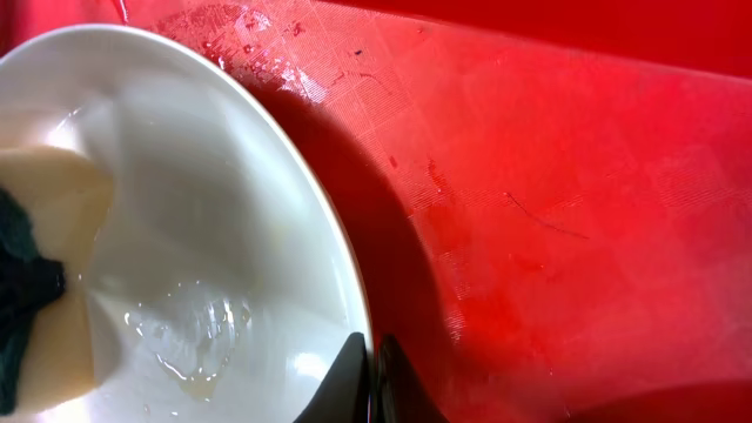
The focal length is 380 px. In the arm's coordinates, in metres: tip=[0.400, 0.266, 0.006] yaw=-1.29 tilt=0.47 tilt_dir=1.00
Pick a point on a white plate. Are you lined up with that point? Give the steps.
White plate: pixel (223, 228)
Spot straight below the gripper: (385, 332)
Gap right in the picture ~ -0.051 m
Gap up in the picture ~ 0.027 m
Picture right, in the arm's axes = (cos(yaw), sin(yaw)) = (cos(-1.29), sin(-1.29)) = (0.277, -0.961)
Picture up, in the arm's axes = (-sin(yaw), cos(yaw)) = (0.961, 0.277)
Move = gap right * picture right + gap up * picture up = -0.051 * (0.277, -0.961) + 0.027 * (0.961, 0.277) = (0.012, 0.056) m
New position = tip + move = (0.400, 0.266) + (0.012, 0.056) = (0.412, 0.322) m
Length of the move = sqrt(0.012**2 + 0.056**2) = 0.057 m
Lined up (within 0.02 m)? 0.057 >= 0.02, so no
